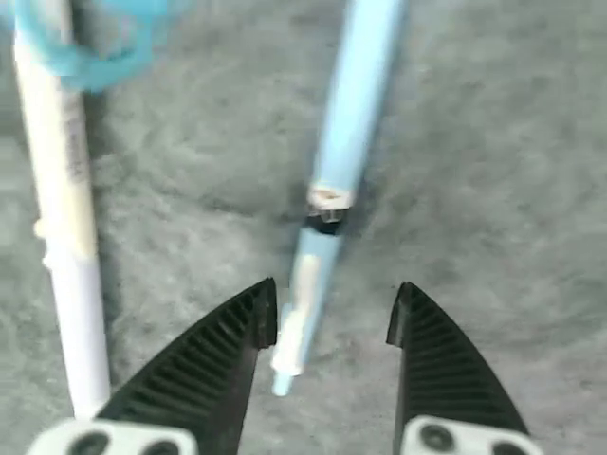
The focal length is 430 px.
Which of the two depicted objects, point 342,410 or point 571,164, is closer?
point 571,164

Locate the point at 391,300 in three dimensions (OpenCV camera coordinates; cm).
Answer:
(2.9, 2.5, 13.8)

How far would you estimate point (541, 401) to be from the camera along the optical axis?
154mm

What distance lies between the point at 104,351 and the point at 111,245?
4.2cm

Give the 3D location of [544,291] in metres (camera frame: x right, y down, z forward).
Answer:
(0.077, 0.021, 0.135)

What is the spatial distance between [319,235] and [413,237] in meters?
0.028

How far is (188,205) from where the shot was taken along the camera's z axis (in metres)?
0.125

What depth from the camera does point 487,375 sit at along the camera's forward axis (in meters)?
0.091

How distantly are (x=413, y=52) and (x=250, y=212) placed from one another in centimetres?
6.1

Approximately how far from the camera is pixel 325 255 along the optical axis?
0.128 m

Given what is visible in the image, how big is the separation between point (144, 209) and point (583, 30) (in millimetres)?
124

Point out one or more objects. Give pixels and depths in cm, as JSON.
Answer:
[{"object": "light-blue pen", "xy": [337, 161], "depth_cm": 11.3}, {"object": "white pen", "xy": [60, 209], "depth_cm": 12.1}]

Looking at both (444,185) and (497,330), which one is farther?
(497,330)

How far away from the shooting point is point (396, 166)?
0.391ft

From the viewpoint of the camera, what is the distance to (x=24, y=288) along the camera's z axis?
0.459 ft

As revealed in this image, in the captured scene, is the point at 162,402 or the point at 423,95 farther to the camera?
the point at 423,95

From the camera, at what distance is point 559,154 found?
0.383 feet

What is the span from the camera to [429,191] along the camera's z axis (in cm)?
12.2
